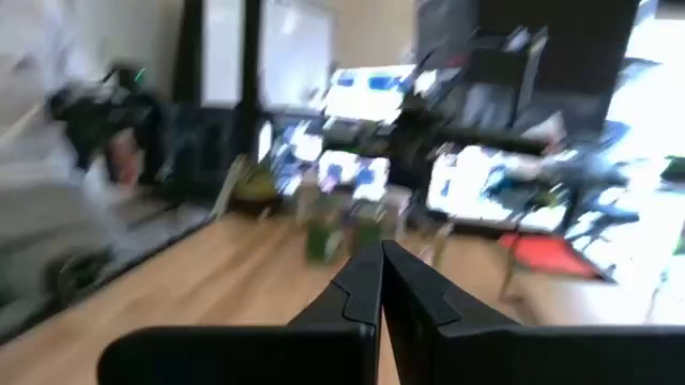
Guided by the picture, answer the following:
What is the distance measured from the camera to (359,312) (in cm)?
6.2

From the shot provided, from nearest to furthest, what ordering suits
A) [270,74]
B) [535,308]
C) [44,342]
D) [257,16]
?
[44,342] → [535,308] → [257,16] → [270,74]

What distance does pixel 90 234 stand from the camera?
515 millimetres

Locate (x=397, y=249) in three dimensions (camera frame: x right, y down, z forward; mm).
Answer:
(14, 16, 97)

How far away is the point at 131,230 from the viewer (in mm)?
596

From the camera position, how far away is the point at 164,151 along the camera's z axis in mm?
815

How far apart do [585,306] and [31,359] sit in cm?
57.8

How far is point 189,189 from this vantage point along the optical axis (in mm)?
854

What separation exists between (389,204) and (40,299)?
1.598 ft

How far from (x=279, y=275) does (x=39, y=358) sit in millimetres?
262

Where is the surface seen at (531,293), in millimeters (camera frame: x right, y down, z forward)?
(227, 125, 428)

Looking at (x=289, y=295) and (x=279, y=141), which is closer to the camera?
(x=289, y=295)

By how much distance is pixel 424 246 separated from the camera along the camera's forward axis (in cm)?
64.2

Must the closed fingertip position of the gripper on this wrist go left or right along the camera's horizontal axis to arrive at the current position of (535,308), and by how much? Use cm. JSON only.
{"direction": "right", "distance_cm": 20.6}

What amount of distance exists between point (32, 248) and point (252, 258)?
0.913ft

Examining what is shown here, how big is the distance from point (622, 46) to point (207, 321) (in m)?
1.65

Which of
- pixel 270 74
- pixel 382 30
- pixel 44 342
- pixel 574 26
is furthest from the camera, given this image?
pixel 382 30

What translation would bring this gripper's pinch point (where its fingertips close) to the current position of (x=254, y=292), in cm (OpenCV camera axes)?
(-13.4, 11.0, 34.0)

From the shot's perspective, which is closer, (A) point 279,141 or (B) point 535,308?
(B) point 535,308

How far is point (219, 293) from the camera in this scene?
0.44 m

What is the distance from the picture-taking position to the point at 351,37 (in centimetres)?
159.4

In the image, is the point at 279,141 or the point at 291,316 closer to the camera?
the point at 291,316

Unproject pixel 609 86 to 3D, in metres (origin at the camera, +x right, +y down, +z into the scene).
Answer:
(1.004, -0.415, 1.322)

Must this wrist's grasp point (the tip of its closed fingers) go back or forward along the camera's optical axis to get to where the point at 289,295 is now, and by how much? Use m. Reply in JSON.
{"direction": "forward", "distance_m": 0.340}

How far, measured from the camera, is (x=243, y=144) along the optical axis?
0.75 meters

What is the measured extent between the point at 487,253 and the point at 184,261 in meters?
0.52

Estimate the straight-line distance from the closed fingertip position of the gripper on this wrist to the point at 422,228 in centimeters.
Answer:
64.0
